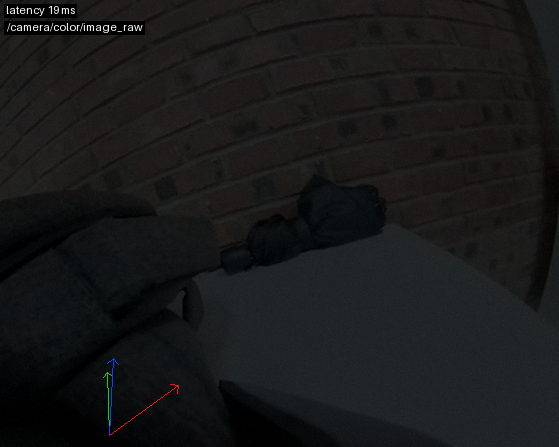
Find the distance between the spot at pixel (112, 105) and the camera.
35 cm.

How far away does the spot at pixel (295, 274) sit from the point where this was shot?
32 cm.

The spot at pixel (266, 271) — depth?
35 cm.

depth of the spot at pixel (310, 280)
30 cm.

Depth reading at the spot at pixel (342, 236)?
37 cm.

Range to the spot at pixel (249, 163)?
42 cm.

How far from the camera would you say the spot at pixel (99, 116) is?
35 cm.

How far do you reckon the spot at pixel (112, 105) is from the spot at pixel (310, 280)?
47 cm.

